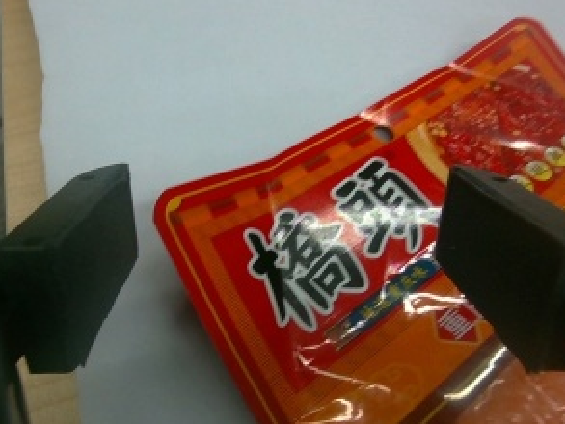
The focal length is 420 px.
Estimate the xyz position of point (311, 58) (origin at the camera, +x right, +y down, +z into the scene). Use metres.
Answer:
(0.012, -0.064, 0.175)

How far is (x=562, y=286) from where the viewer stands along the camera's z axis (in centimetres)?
7.5

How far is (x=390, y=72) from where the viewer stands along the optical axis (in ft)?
0.587

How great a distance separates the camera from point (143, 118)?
146 mm

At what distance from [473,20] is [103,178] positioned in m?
0.195

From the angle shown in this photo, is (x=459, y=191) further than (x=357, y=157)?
No

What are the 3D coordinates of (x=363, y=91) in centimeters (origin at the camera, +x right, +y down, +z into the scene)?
(3.2, -4.9, 17.0)

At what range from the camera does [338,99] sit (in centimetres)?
16.6

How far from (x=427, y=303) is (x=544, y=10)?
7.43 inches

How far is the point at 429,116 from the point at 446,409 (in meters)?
0.104

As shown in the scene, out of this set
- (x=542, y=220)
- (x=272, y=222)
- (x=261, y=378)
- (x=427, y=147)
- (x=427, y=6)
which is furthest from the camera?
(x=427, y=6)

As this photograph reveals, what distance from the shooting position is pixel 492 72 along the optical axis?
0.178 meters

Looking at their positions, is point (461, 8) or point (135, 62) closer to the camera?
point (135, 62)

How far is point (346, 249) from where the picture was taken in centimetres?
12.7

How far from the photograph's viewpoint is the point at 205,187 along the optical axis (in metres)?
0.117

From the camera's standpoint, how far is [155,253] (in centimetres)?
12.4

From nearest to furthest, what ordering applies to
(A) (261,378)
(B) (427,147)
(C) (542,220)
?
(C) (542,220), (A) (261,378), (B) (427,147)

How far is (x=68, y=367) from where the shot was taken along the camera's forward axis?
71mm

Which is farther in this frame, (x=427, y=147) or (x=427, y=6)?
(x=427, y=6)

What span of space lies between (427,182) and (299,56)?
0.244ft

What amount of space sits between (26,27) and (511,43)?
0.203 meters

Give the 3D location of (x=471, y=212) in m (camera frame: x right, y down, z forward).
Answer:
(0.042, 0.000, 0.096)
